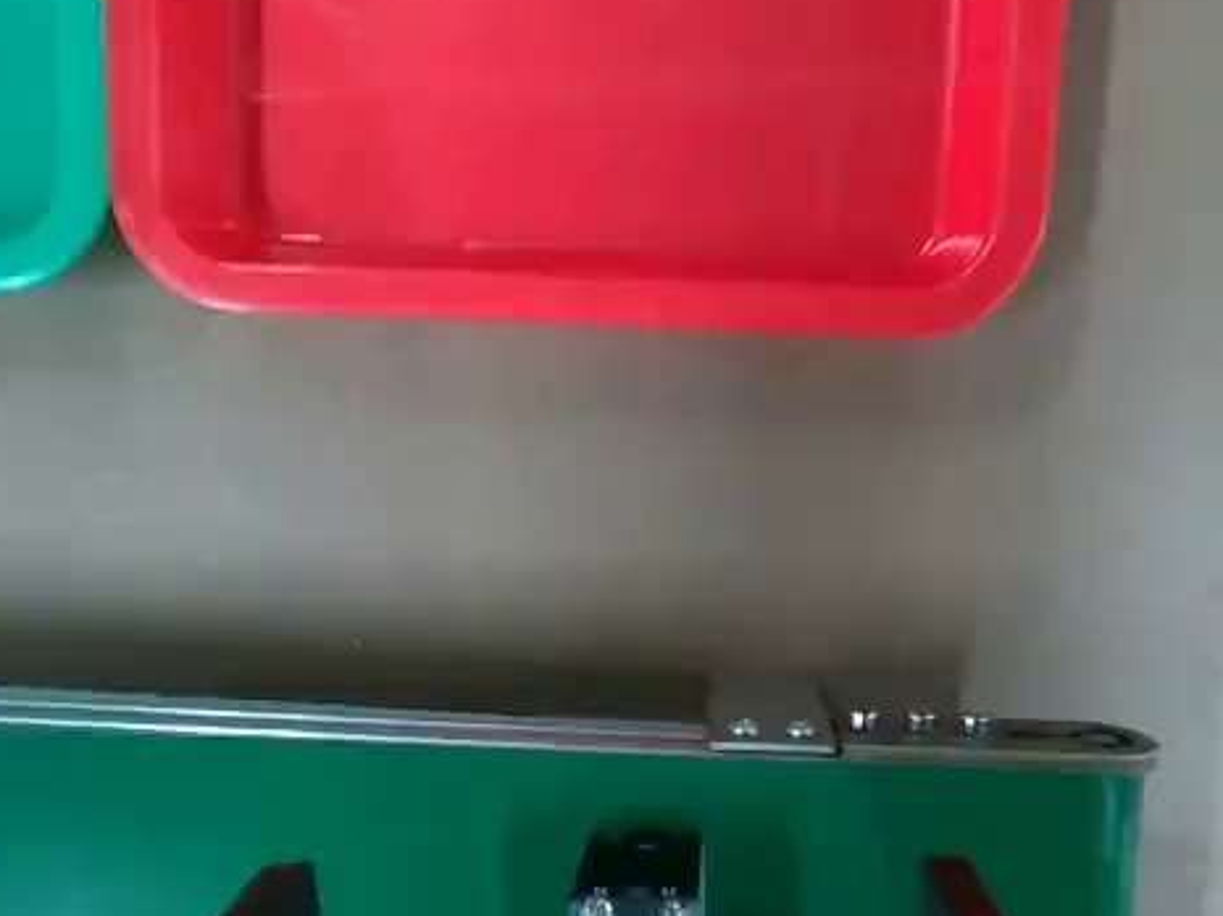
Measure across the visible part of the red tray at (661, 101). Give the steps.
True size ≈ 26.2 cm
Edge pixels: (114, 105), (1055, 105)
Size in pixels = 1055 - 114 = 941 px
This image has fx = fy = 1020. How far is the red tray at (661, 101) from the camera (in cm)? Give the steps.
Depth = focal length * true size / size in pixels = 1020 * 26.2 / 941 = 28.4 cm
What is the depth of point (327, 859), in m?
0.266
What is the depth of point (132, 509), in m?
0.327
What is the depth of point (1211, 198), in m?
0.304
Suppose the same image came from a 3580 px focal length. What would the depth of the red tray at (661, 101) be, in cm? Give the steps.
Depth = focal length * true size / size in pixels = 3580 * 26.2 / 941 = 99.7 cm
